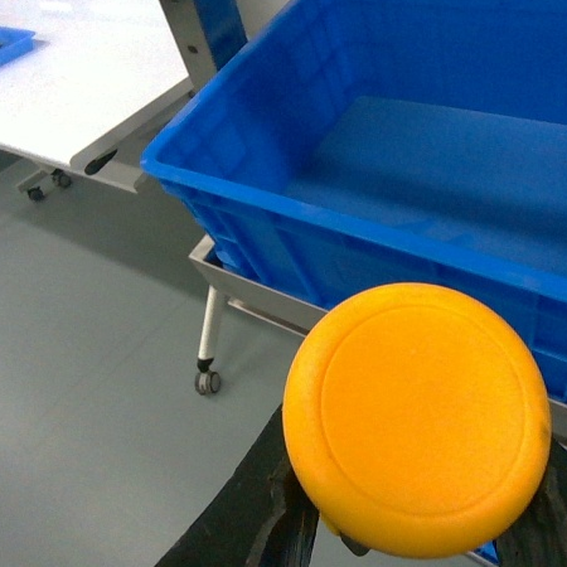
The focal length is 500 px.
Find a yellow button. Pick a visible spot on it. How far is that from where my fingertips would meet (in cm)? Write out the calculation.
Where the fingertips would meet: pixel (392, 388), depth ≈ 10.1 cm
Yellow button: pixel (417, 417), depth ≈ 6.9 cm
Forward = object depth − fingertip depth = 6.9 − 10.1 = -3.2 cm
Right of the fingertips ≈ 0.1 cm
Down from the fingertips ≈ -0.3 cm
Distance = √(forward² + right² + down²) = √((-3.2)² + 0.1² + (-0.3)²) = 3.2 cm
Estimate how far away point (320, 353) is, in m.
0.073
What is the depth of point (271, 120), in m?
0.544
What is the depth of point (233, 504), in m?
0.064
